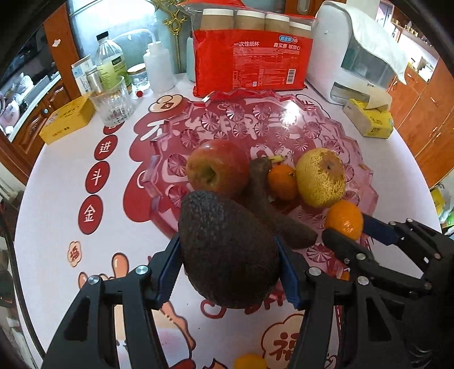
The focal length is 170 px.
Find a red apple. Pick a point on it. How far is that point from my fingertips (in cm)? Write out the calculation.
Where the fingertips would meet: pixel (225, 238), depth: about 13.1 cm
Red apple: pixel (218, 165), depth: about 15.8 cm
Ahead = object depth - fingertip depth = 15.8 - 13.1 = 2.7 cm
Right of the fingertips: about -0.7 cm
Down from the fingertips: about -5.9 cm
Straight-line distance = sqrt(ahead^2 + right^2 + down^2) = sqrt(2.7^2 + (-0.7)^2 + (-5.9)^2) = 6.5 cm
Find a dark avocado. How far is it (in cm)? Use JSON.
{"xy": [230, 258], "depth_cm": 7.9}
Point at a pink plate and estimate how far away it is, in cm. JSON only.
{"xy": [267, 123], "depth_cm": 25.3}
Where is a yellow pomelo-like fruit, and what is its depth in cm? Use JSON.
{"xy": [320, 174], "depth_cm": 15.8}
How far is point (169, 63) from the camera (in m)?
0.301
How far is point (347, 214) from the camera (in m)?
0.125
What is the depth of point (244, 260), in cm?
7.9
